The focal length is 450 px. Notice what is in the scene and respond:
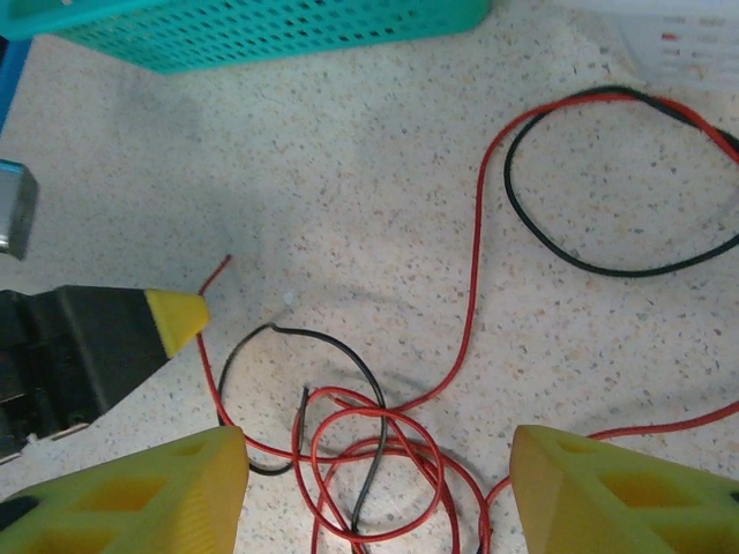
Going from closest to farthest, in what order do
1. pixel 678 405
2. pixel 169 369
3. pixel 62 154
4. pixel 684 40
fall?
1. pixel 684 40
2. pixel 678 405
3. pixel 169 369
4. pixel 62 154

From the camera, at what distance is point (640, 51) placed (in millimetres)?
173

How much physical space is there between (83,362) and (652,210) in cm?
26.0

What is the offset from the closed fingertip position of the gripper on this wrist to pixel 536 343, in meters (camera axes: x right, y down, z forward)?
(0.077, -0.005, 0.122)

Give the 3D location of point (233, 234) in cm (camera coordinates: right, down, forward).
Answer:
(-9.6, -3.3, 31.6)

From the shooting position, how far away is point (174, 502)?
64 millimetres

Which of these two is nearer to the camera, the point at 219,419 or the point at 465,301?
the point at 465,301

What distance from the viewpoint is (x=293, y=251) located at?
29.0 centimetres

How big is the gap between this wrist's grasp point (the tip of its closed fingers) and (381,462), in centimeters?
15.9

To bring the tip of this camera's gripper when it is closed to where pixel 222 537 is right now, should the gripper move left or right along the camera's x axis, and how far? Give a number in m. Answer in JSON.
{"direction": "left", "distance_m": 0.029}

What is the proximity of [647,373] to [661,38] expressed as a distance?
131mm

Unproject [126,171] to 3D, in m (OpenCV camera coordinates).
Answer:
(-0.211, -0.095, 0.387)

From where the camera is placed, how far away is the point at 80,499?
65mm

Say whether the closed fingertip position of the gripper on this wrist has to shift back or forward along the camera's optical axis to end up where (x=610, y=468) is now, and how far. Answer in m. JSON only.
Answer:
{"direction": "back", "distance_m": 0.022}

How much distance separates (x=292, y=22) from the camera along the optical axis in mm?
260

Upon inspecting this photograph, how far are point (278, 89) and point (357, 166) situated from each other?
9.8 cm

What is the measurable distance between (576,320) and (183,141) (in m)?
0.317

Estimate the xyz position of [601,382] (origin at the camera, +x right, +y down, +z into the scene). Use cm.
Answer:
(10.3, 4.5, 20.0)

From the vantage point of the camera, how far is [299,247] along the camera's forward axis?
0.289 meters

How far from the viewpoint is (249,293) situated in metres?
0.300

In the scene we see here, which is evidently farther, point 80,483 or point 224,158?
point 224,158

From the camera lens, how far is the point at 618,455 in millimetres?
75

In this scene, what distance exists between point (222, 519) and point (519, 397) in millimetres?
165

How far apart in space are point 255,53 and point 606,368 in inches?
11.58

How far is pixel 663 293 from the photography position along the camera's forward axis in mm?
195

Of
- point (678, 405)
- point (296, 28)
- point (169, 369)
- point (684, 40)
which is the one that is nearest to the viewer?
point (684, 40)

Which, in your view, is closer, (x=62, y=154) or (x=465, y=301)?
(x=465, y=301)
